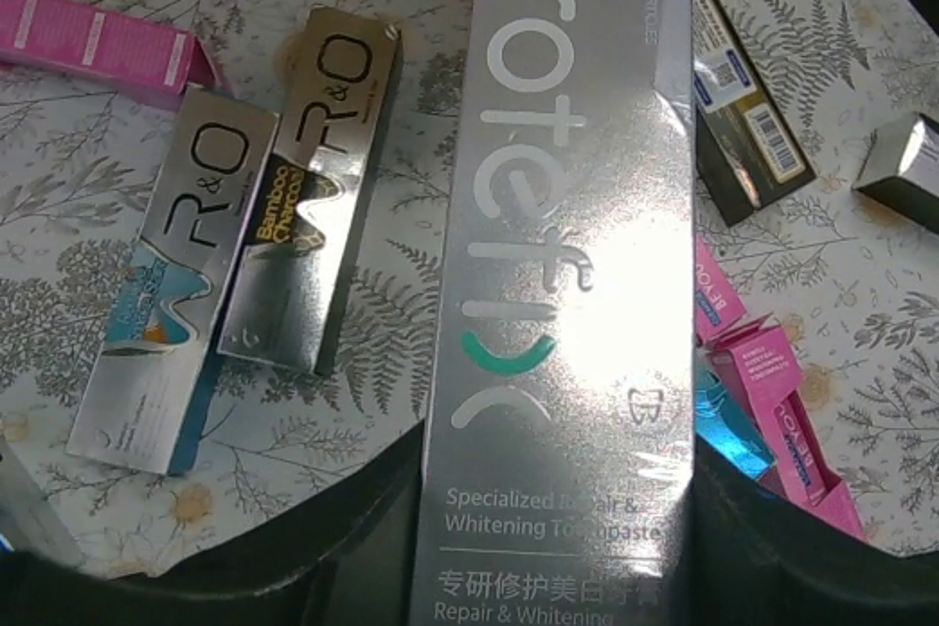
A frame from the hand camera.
Q: Can you tell me the distance from the gripper's fingers to the shiny silver toothpaste carton at 146,402, in meters? No need to be exact. Use a full sentence.
A: Distance from the claw tips to the shiny silver toothpaste carton at 146,402 is estimated at 0.26m.
